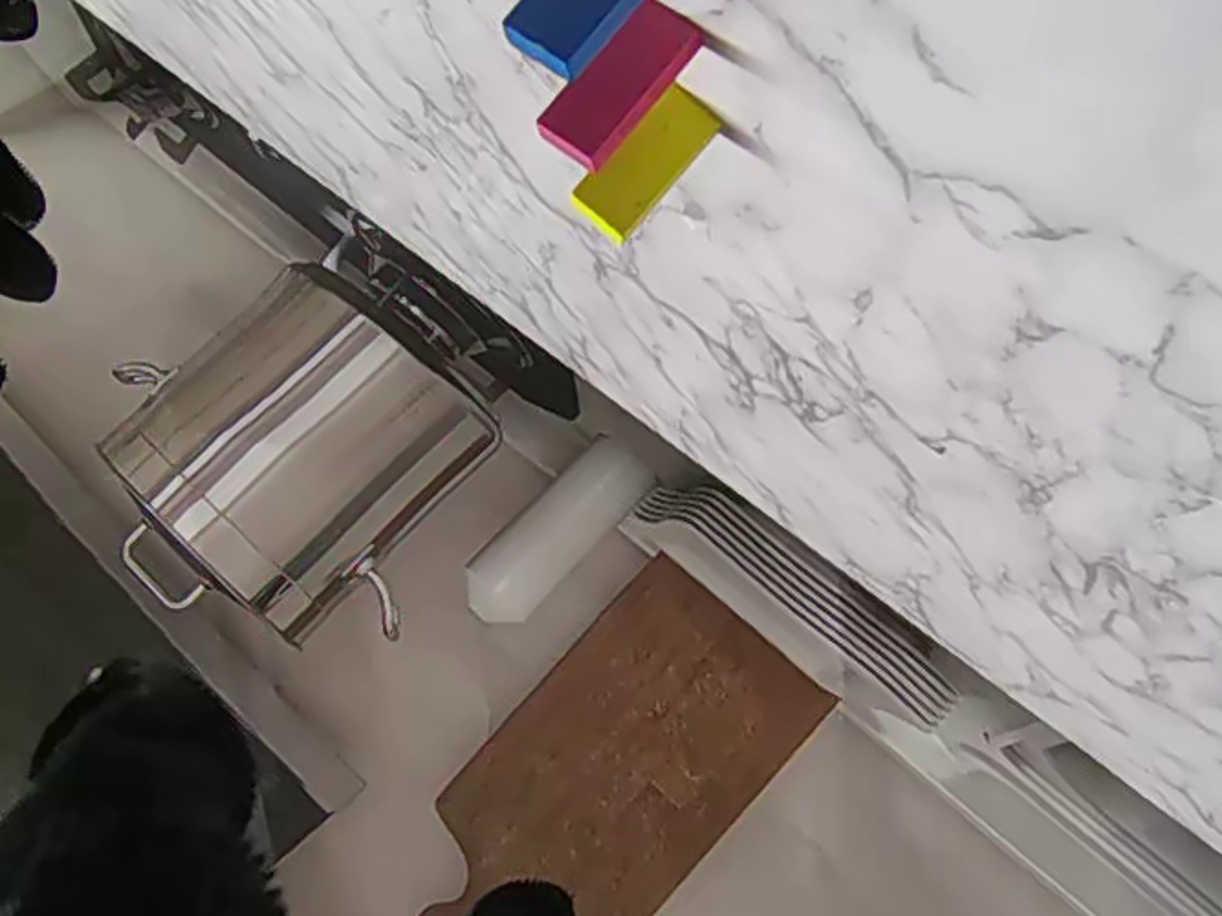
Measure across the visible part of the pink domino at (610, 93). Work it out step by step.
Actual size ≈ 4.5 cm
Opposite edges: (562, 149), (679, 15)
Size in pixels = sqrt((679 - 562)^2 + (149 - 15)^2) = 178 px
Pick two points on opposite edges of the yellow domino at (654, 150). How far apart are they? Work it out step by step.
Actual size ≈ 4.5 cm
Opposite edges: (593, 222), (697, 101)
Size in pixels = sqrt((697 - 593)^2 + (222 - 101)^2) = 160 px
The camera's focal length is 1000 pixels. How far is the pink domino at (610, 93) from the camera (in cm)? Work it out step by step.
Distance = focal length * actual size / size in pixels = 1000 * 4.5 / 178 = 25.3 cm
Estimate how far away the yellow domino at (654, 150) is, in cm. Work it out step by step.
Distance = focal length * actual size / size in pixels = 1000 * 4.5 / 160 = 28.1 cm
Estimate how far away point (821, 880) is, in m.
0.64
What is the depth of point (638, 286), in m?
0.46
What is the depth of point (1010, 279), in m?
0.24
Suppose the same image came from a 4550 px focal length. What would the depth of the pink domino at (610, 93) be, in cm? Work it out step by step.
Distance = focal length * actual size / size in pixels = 4550 * 4.5 / 178 = 115.0 cm
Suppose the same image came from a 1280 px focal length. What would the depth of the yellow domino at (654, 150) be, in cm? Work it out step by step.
Distance = focal length * actual size / size in pixels = 1280 * 4.5 / 160 = 36.0 cm
